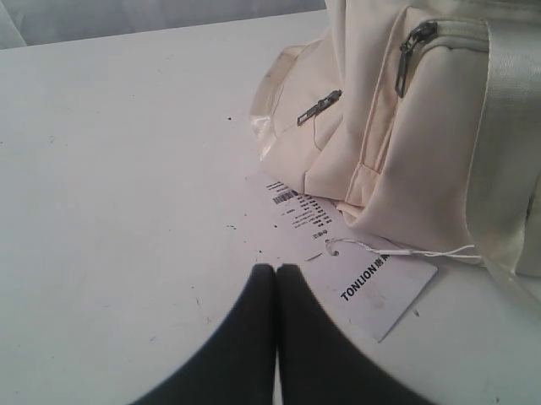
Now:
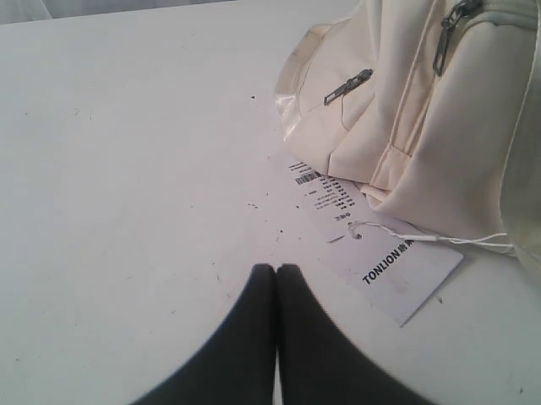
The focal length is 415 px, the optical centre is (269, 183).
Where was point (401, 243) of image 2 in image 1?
[377, 258]
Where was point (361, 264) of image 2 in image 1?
[339, 281]
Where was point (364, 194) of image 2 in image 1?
[340, 211]
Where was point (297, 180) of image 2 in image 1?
[274, 199]
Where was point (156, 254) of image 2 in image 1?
[135, 280]
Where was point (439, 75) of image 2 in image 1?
[401, 97]
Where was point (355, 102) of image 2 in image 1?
[326, 123]
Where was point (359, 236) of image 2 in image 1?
[337, 253]
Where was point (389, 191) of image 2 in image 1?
[363, 207]
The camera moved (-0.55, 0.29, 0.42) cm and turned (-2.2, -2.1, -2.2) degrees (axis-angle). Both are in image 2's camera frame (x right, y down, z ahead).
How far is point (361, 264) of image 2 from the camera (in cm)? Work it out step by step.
Same point in image 1: (339, 281)
Lens distortion: small
Without the rotation = (339, 281) rotated by (2.2, 2.1, 2.2) degrees = (351, 268)
Shift in x = 351 - 361 = -10 px
Pixels from centre = 351 - 269 = 82 px
Depth = (focal length * move right - pixels from centre * move ahead) / shift = (415 * (-0.55) - 82 * 0.42) / (-10) = (-228.25 - 34.44) / (-10) = -262.69 / (-10) = 26.3 cm
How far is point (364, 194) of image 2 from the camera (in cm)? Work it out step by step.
Same point in image 1: (340, 211)
Lens distortion: small
Without the rotation = (340, 211) rotated by (2.2, 2.1, 2.2) degrees = (355, 198)
Shift in x = 355 - 364 = -9 px, too small to triangulate
Depth ~ 30.4 cm
